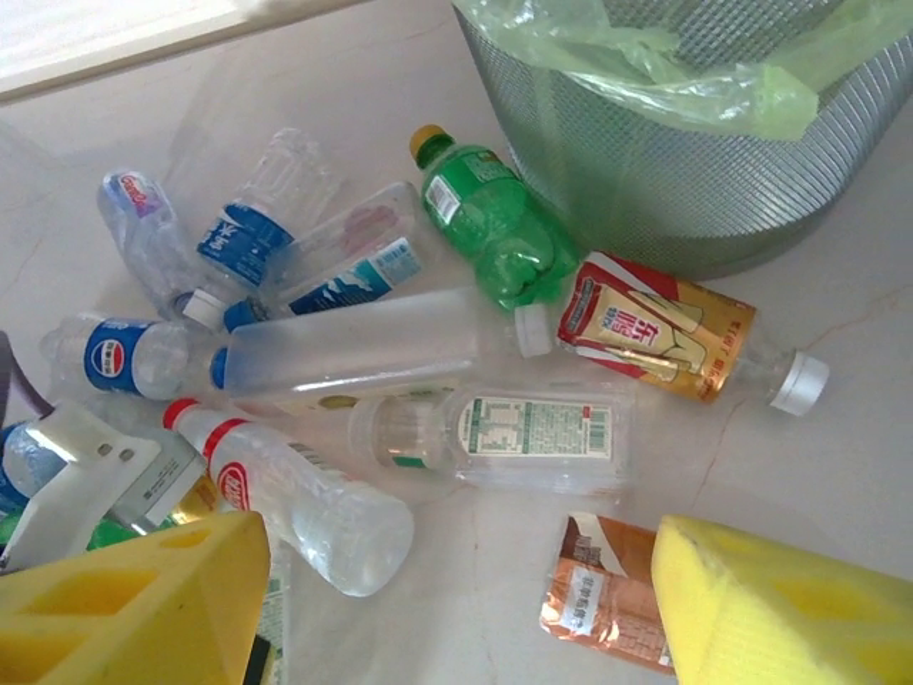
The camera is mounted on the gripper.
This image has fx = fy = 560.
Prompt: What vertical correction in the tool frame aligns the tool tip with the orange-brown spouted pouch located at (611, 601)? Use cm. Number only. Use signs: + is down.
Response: +13.4

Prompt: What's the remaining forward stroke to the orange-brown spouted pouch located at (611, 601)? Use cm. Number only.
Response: 9.5

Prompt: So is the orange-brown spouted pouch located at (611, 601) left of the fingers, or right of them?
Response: right

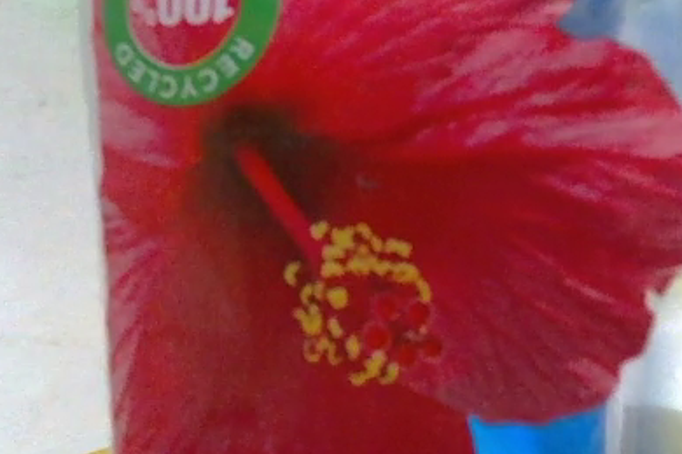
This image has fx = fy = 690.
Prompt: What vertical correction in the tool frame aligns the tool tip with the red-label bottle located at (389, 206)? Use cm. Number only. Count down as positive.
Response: -4.6

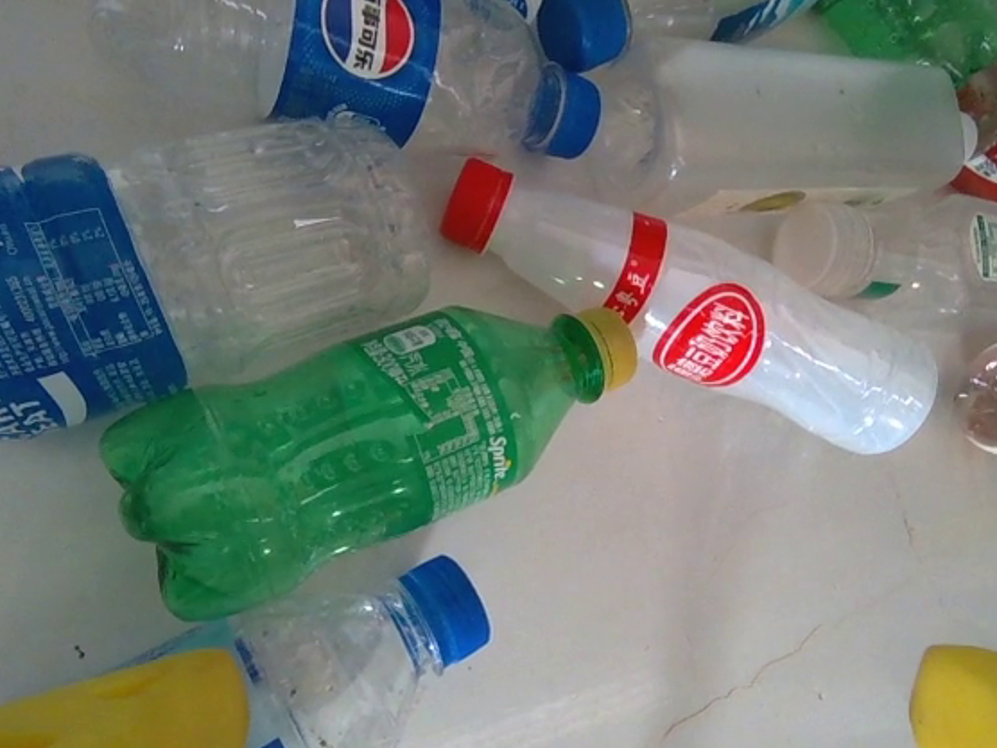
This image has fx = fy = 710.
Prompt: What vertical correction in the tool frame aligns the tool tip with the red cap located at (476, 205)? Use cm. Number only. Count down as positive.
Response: -3.4

